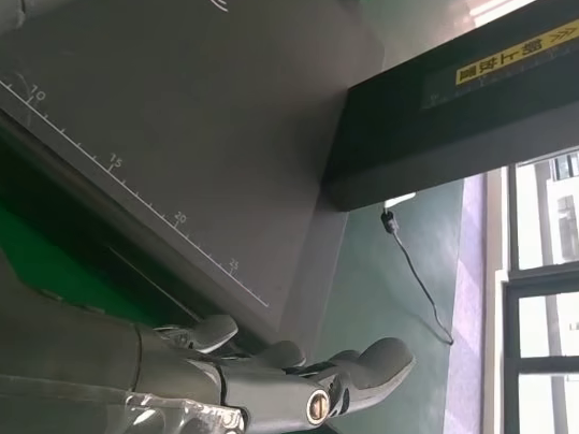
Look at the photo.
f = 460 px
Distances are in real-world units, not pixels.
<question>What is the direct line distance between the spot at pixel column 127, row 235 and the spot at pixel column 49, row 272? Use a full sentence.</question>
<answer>The spot at pixel column 49, row 272 lies at a distance from the spot at pixel column 127, row 235 of about 57 millimetres.</answer>
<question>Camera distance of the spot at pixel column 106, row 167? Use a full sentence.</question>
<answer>Along the camera's viewing axis, the spot at pixel column 106, row 167 is 222 millimetres out.</answer>
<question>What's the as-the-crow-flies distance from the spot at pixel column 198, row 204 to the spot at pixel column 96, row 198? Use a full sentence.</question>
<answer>The estimated distance from the spot at pixel column 96, row 198 to the spot at pixel column 198, row 204 is 59 millimetres.</answer>
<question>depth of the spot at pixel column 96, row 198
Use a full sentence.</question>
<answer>Along the camera's viewing axis, the spot at pixel column 96, row 198 is 217 millimetres out.</answer>
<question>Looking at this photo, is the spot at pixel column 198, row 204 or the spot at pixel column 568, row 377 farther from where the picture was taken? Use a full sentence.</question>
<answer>Of the spot at pixel column 198, row 204 and the spot at pixel column 568, row 377, the more distant from the viewpoint is the spot at pixel column 568, row 377.</answer>
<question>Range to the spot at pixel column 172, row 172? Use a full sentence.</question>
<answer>The camera's distance to the spot at pixel column 172, row 172 comes out to 251 millimetres.</answer>
